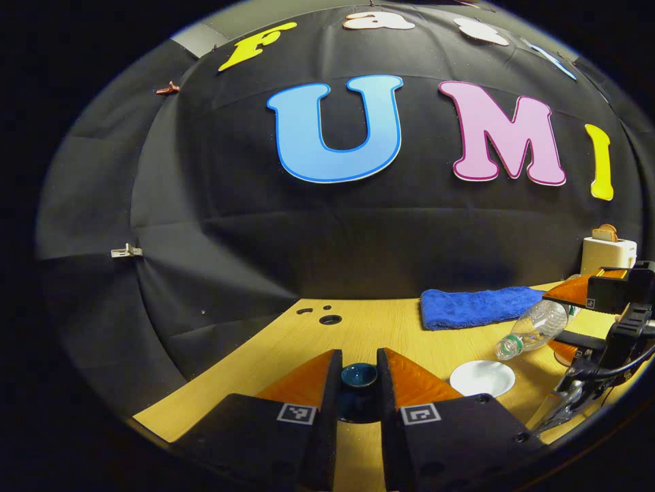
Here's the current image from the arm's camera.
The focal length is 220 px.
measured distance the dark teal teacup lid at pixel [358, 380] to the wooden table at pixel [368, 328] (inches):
13.6
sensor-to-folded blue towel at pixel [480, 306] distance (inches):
15.2
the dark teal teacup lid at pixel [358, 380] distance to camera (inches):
4.2
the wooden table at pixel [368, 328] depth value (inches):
16.9
